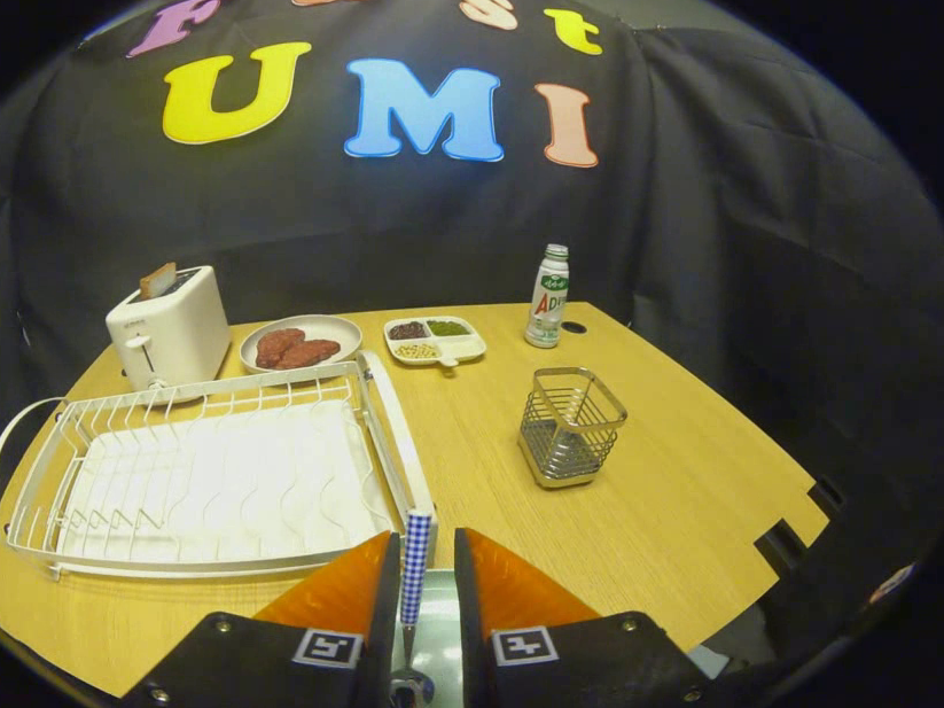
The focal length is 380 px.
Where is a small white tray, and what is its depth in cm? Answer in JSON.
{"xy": [461, 348], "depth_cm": 58.2}
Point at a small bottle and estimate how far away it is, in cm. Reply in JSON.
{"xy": [553, 277], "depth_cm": 54.6}
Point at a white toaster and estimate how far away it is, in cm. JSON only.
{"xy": [171, 328], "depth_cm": 37.9}
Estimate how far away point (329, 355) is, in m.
0.558
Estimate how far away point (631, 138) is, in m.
0.687
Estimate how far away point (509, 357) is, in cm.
59.7
